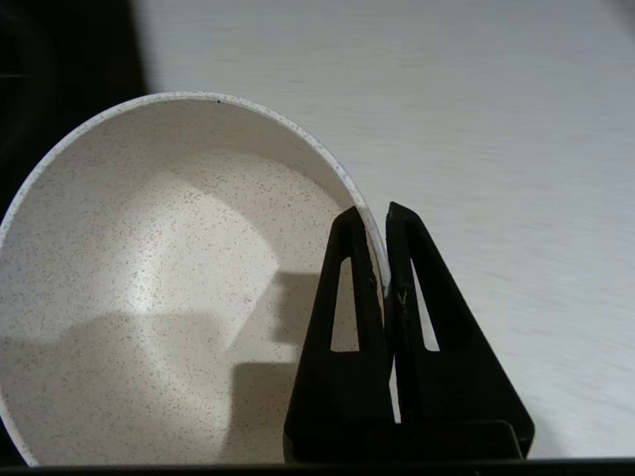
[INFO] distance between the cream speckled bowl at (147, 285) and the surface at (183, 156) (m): 0.058
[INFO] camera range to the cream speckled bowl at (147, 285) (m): 0.188
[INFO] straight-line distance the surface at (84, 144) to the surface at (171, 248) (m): 0.054
